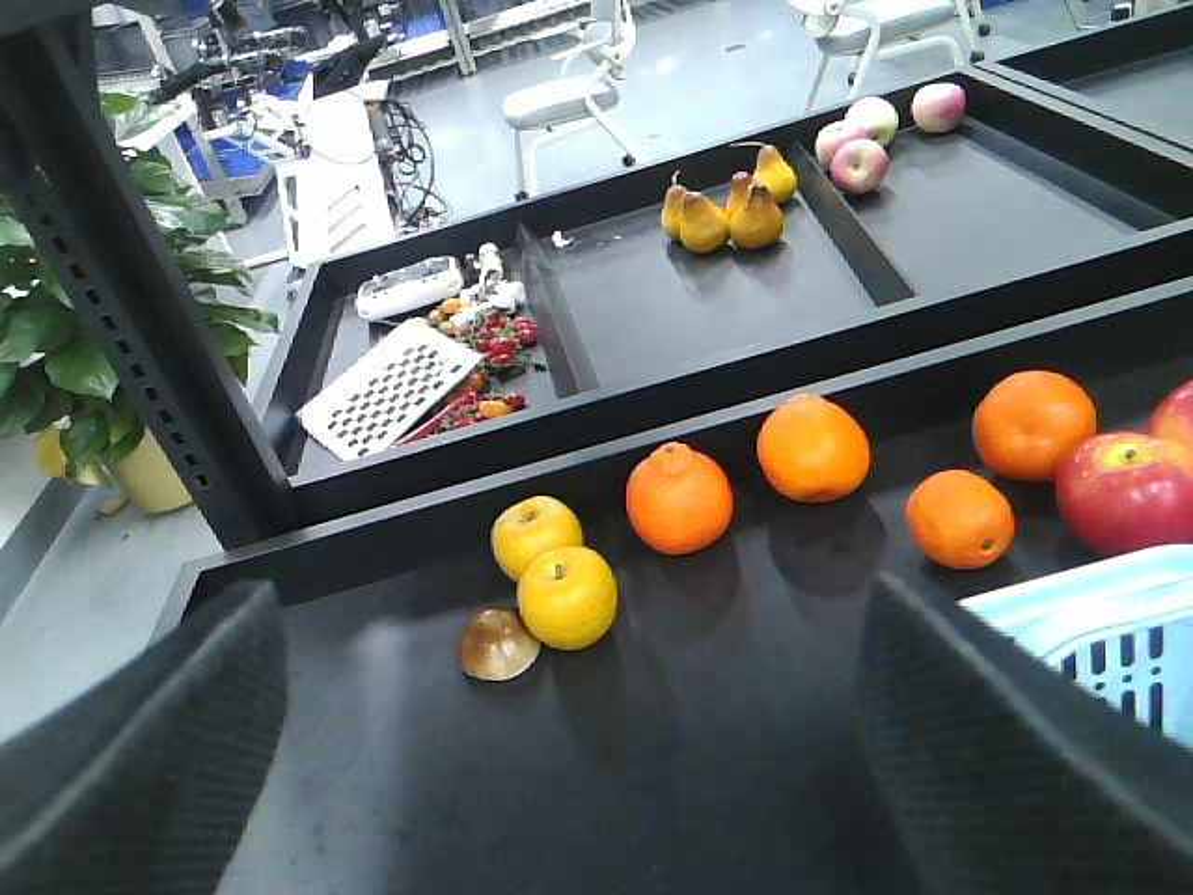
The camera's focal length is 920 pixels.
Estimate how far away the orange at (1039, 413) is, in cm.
70.5
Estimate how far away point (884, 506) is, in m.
0.802
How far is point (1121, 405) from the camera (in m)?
0.832
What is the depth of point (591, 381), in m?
1.116
